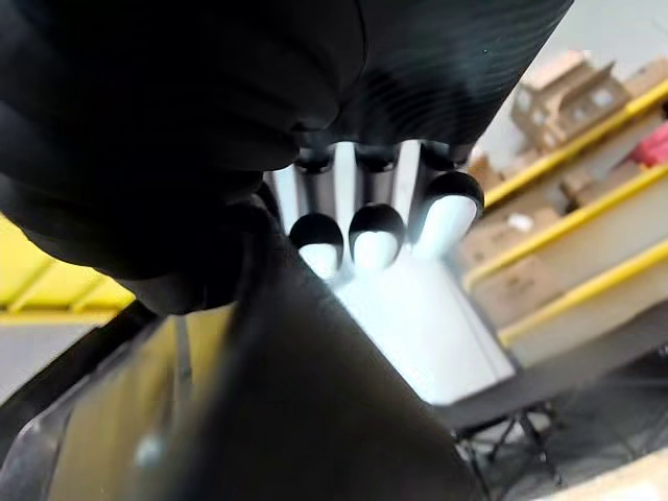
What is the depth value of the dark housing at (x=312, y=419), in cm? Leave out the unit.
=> 6.6
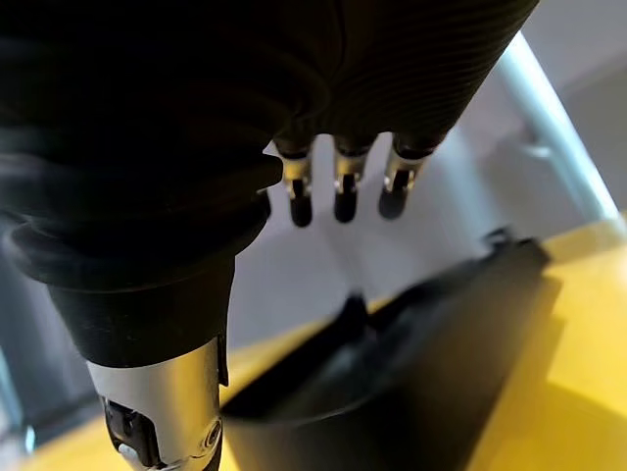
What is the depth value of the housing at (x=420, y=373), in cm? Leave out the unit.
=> 12.9
